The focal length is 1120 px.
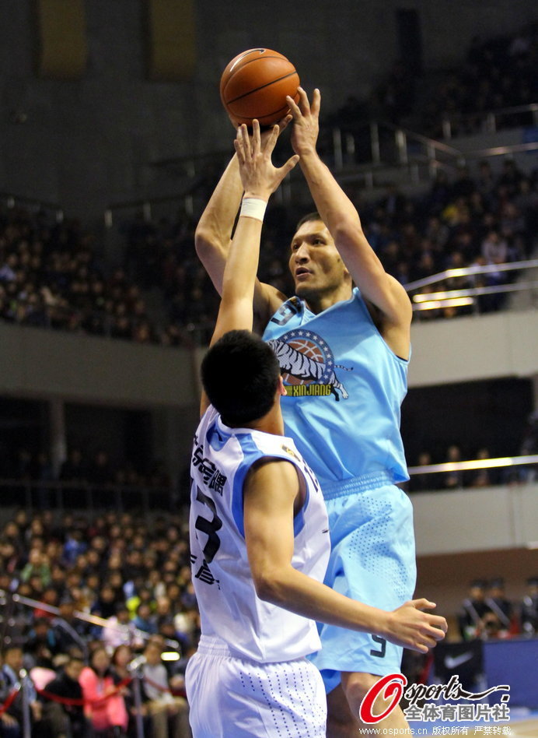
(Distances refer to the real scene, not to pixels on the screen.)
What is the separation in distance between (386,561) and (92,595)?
10.1 metres

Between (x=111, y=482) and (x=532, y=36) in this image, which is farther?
(x=532, y=36)

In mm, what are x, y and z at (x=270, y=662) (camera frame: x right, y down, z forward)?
(3, 780, 2965)

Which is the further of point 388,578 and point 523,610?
point 523,610

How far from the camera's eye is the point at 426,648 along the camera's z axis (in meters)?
2.73

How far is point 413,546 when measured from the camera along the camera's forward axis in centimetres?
429

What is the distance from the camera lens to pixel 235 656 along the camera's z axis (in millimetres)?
2986

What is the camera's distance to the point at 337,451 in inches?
166

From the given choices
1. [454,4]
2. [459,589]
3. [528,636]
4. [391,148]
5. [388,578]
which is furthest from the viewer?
[454,4]

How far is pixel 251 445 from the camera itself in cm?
291

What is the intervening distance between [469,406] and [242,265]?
730 inches

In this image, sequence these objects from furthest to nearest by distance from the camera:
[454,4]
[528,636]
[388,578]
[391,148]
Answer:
[454,4] → [391,148] → [528,636] → [388,578]

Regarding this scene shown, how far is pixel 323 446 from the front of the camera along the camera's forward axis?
4.19 meters

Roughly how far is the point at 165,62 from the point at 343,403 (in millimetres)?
22822

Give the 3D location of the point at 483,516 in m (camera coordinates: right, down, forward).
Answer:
(3.36, 2.31, 17.53)

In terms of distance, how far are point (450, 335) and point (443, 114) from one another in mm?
9483

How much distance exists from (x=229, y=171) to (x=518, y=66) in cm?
2398

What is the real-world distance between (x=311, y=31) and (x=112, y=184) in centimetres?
668

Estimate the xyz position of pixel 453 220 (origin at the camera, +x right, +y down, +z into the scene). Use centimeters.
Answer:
(357, -287, 2161)

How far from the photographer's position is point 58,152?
25.5m

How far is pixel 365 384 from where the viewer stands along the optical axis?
13.9 feet

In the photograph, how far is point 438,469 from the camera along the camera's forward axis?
17344mm

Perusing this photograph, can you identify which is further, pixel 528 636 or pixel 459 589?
pixel 459 589
